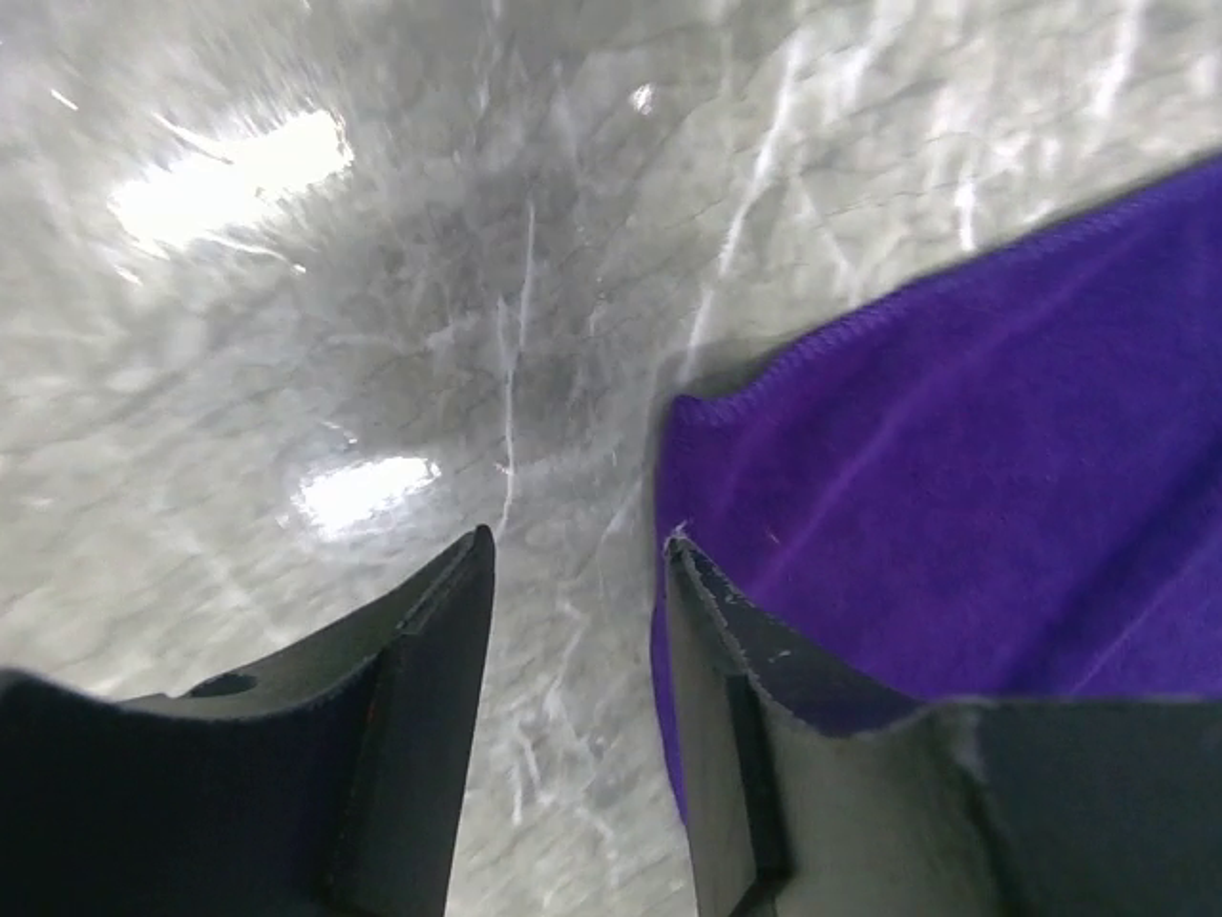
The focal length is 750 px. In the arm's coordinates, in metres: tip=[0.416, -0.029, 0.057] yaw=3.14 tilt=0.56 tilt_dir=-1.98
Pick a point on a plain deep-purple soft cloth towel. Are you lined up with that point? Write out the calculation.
Plain deep-purple soft cloth towel: at (965, 486)
Spot straight below the gripper: (544, 470)
Error right in the image ≈ 0.128 m
Error up in the image ≈ -0.017 m
Image right, in the arm's axes = (cos(yaw), sin(yaw)) = (cos(3.14), sin(3.14)) = (-1.000, 0.002)
Image up, in the arm's axes = (-sin(yaw), cos(yaw)) = (-0.002, -1.000)
Move = error right × image right + error up × image up = 0.128 × (-1.000, 0.002) + (-0.017) × (-0.002, -1.000) = (-0.128, 0.017) m
Goal = tip + move = (0.416, -0.029) + (-0.128, 0.017) = (0.288, -0.012) m
Distance to move = √((-0.128)² + 0.017²) = 0.129 m
Lined up (within 0.02 m)? 0.129 ≥ 0.02, so no
